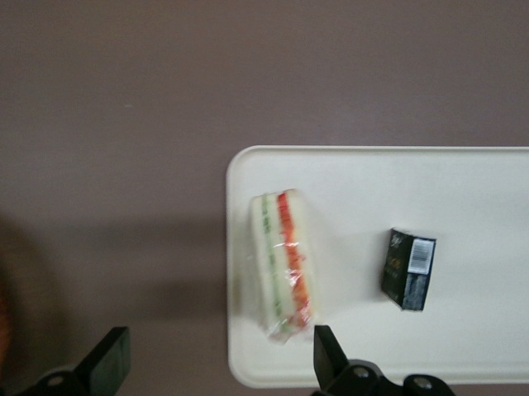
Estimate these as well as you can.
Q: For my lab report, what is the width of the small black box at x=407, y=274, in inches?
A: 1.9 inches
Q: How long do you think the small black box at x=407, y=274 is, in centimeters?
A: 7.2 centimeters
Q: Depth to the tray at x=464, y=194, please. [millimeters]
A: 356 millimeters
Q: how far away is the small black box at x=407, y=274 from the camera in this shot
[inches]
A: 12.2 inches
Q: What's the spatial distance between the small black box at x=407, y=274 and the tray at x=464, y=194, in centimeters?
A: 12.4 centimeters
